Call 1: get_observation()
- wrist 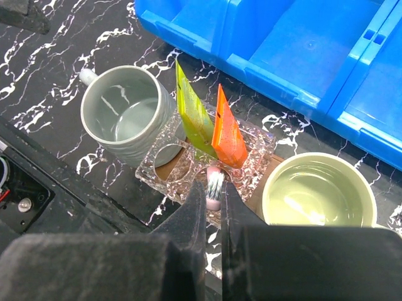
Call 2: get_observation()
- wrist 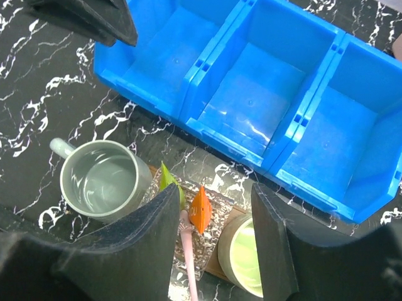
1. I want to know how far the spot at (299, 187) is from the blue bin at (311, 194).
2.0 centimetres
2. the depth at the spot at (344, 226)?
42.5 centimetres
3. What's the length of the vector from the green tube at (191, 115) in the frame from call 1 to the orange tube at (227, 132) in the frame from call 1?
3.3 centimetres
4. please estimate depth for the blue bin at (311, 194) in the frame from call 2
38.6 centimetres
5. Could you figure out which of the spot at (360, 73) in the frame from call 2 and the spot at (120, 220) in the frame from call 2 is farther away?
the spot at (360, 73) in the frame from call 2
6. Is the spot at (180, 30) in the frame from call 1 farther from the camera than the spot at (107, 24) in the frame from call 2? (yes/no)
yes
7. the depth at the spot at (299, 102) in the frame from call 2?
38.6 centimetres
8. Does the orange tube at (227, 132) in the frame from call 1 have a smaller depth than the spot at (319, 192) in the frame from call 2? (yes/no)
yes
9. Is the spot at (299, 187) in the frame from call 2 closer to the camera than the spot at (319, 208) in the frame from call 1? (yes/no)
no
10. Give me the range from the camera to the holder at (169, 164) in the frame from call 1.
26.7 centimetres
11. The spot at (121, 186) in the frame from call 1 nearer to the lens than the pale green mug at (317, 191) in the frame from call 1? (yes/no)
no
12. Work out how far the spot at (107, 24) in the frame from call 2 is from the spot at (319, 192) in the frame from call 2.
33.8 centimetres
